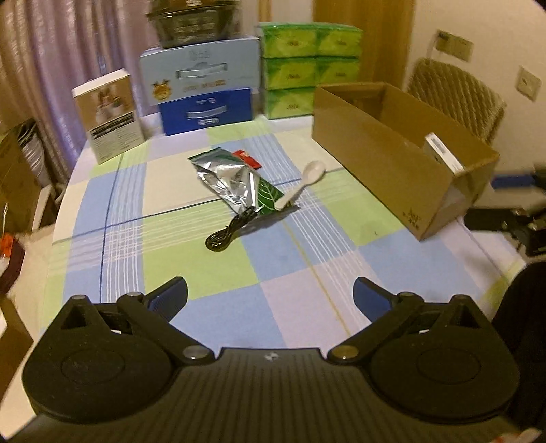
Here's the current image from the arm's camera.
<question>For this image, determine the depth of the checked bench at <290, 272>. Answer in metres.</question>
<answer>0.321 meters, roughly.</answer>
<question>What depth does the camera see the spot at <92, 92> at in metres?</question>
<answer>Depth: 0.390 meters.</answer>
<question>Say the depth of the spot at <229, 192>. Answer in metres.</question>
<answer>Roughly 0.401 meters.</answer>
